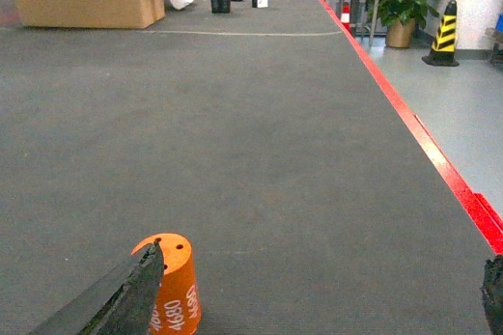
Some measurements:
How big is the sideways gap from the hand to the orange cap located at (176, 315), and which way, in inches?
3.4 left
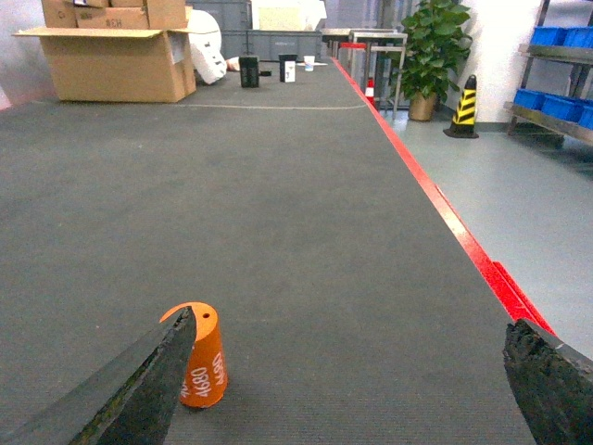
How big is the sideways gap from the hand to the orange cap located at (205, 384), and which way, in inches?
3.5 left
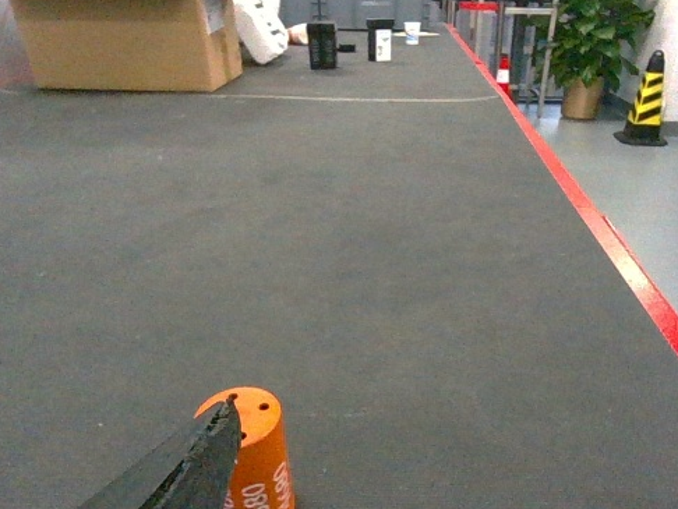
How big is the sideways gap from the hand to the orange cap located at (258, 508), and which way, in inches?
3.4 left
